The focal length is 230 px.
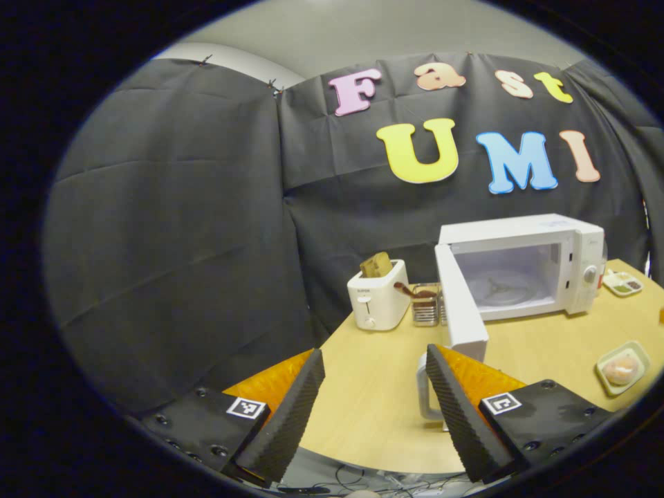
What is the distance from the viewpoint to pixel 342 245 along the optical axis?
1.036 metres

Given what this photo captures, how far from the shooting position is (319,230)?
41.12 inches

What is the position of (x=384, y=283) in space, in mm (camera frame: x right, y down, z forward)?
(142, 107, 587)

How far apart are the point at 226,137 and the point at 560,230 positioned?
1249mm

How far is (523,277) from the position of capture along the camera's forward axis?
1.742 ft

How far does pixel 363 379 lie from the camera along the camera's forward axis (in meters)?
0.433

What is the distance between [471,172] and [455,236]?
0.499 meters

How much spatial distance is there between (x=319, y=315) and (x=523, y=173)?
1.301 m

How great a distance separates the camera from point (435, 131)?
78.8 centimetres

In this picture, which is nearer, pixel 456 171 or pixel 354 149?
pixel 456 171

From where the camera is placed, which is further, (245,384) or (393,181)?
(393,181)

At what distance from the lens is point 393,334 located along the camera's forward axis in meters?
0.597

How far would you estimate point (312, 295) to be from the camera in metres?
1.135

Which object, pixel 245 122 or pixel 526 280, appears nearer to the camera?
pixel 526 280

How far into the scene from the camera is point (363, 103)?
91.1 cm

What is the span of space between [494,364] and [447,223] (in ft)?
2.255

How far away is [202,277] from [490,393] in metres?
0.855

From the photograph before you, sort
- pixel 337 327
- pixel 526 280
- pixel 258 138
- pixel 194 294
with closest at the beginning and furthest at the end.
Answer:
pixel 526 280
pixel 194 294
pixel 258 138
pixel 337 327

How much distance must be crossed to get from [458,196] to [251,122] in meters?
1.078

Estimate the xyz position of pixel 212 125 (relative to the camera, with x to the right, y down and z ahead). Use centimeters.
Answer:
(-57.1, -61.7, 73.9)

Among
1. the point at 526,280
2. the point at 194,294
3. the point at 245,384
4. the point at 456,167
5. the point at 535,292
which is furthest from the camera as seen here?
the point at 456,167

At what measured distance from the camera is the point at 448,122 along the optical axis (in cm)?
75.2

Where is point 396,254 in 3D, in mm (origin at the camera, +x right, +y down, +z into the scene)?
(283, 29, 939)
